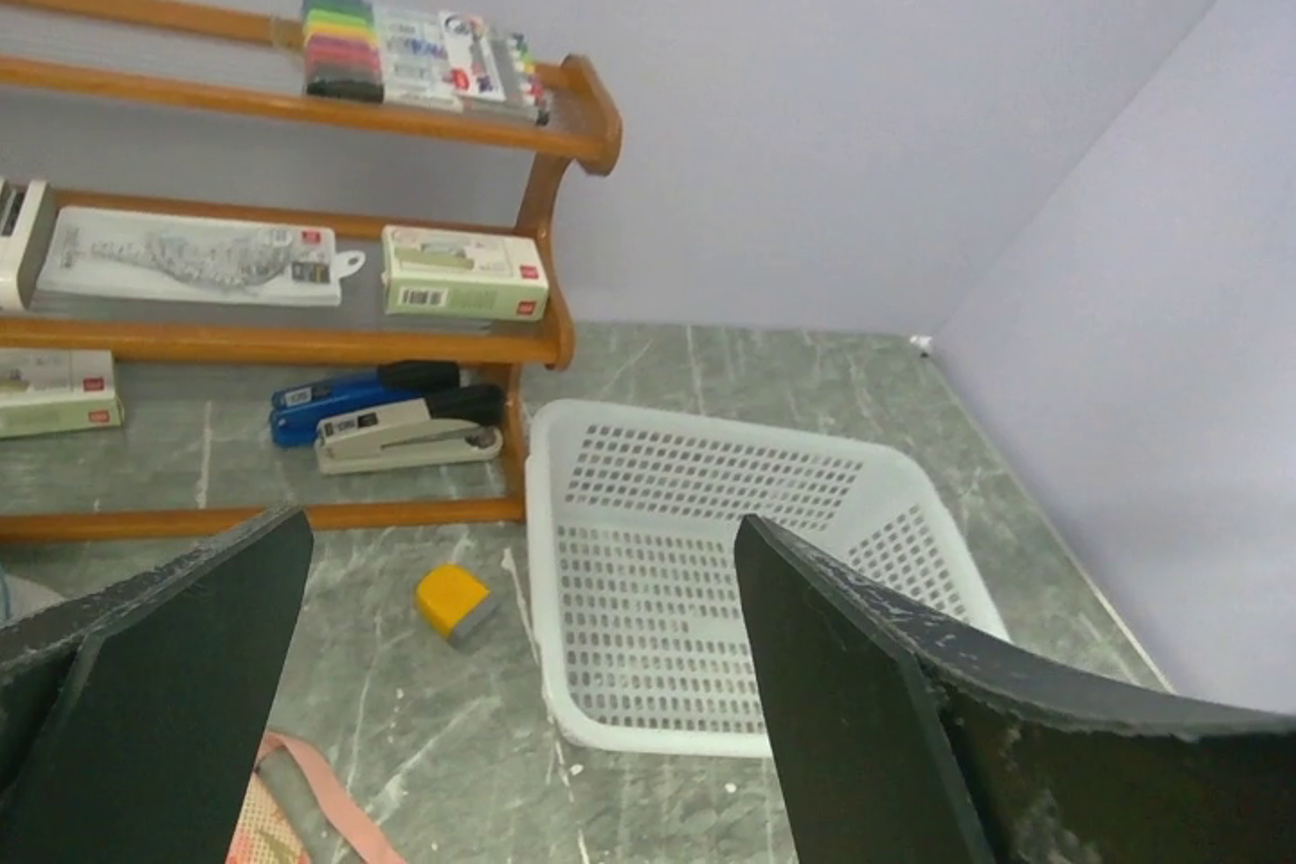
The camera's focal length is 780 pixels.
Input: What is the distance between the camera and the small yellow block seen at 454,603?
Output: 54.9cm
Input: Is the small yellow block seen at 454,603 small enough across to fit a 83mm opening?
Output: Yes
